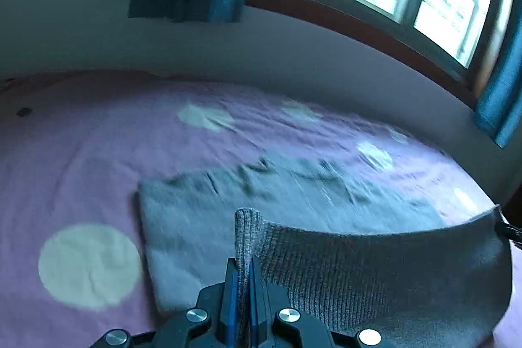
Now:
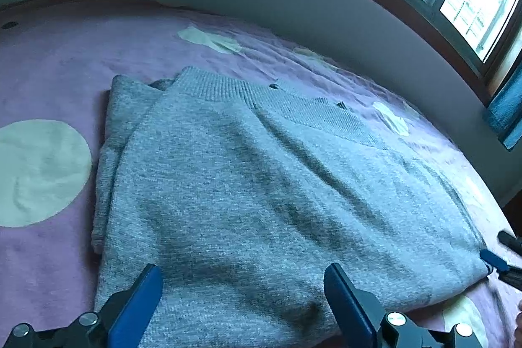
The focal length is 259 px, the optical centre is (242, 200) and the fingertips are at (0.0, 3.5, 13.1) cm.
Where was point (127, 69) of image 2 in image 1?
[143, 167]
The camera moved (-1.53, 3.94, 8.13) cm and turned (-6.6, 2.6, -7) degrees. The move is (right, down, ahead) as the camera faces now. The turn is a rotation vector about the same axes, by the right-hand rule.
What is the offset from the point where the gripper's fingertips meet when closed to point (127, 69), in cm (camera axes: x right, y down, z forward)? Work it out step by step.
In image 1: (143, 167)
Lens distortion: too large to triangulate
Estimated depth ≈ 22.0 cm
Right of the camera ≈ -11.7 cm
Down from the camera ≈ -13.3 cm
From the fingertips = (right, down, depth) - fingertips = (-11.7, -13.3, 22.0) - (0.0, 3.5, 13.1) = (-11.7, -16.8, 8.9) cm
Between the fingers? no
